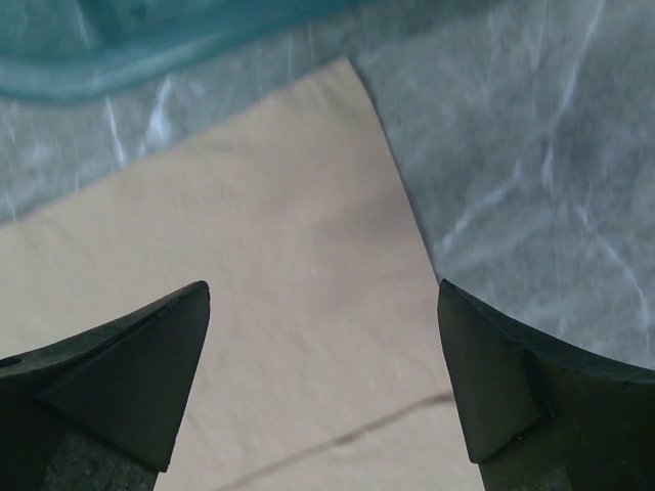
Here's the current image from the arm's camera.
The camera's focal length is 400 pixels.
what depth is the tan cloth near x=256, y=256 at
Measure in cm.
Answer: 23.9 cm
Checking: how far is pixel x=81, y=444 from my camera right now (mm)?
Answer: 76 mm
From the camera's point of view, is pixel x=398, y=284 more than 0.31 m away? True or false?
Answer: False
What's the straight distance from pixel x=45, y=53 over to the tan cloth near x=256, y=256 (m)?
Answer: 0.164 m
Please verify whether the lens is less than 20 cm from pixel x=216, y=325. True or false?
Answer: False
